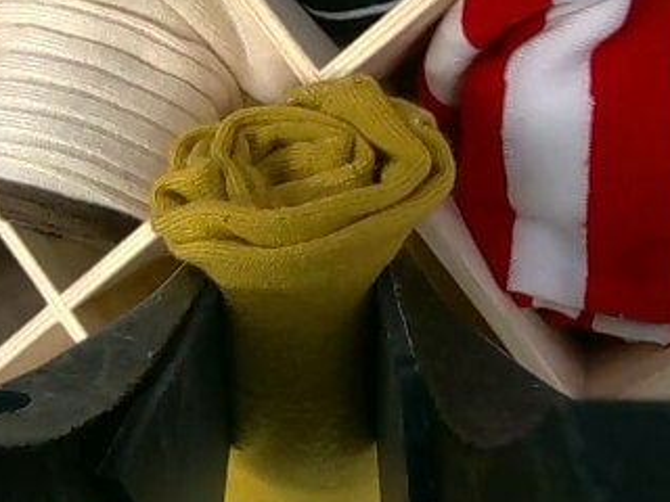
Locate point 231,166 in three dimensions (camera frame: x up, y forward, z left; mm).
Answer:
(13, 127, 16)

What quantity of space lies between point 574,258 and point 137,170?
0.265ft

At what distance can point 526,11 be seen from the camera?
0.412ft

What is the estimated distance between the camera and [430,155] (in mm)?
126

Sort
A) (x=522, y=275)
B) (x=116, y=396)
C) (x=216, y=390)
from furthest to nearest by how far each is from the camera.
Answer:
(x=522, y=275) > (x=216, y=390) > (x=116, y=396)

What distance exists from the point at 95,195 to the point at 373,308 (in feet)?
0.208

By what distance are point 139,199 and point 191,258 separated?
4.4 cm

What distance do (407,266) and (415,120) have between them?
0.024m

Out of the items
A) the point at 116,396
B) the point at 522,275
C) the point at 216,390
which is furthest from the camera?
the point at 522,275

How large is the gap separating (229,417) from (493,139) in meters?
0.061

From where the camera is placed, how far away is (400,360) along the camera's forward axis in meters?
0.091

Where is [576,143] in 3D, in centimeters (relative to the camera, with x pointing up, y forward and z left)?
(1.7, 13.1, -3.9)

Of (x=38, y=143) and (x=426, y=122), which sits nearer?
(x=426, y=122)

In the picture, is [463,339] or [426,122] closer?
[463,339]

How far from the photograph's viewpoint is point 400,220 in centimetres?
11.7

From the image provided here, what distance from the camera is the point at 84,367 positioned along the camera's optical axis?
8.8 centimetres

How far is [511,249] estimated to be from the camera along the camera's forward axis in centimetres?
13.9

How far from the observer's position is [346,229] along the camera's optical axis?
115mm

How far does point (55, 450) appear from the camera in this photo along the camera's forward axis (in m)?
0.052

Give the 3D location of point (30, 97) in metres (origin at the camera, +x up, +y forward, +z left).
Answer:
(0.029, 0.155, 0.058)

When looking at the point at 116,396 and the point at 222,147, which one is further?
the point at 222,147

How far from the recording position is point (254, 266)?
115 millimetres

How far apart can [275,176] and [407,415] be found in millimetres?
65
